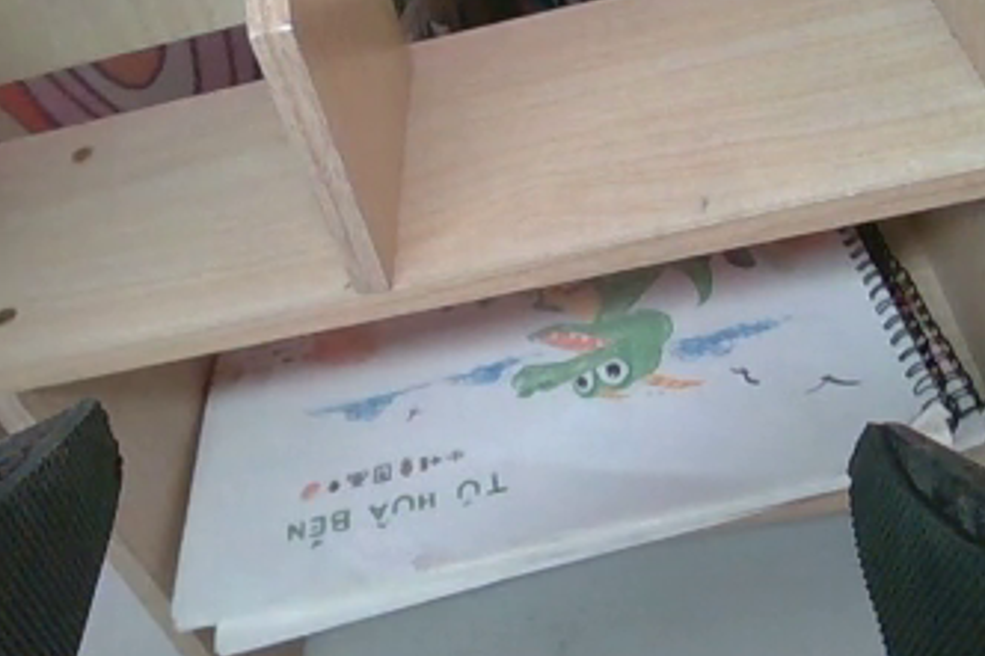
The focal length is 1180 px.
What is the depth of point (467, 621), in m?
0.553
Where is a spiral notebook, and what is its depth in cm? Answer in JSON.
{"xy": [410, 461], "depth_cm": 44.6}
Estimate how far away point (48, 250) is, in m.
0.409
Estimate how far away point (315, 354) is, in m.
0.502
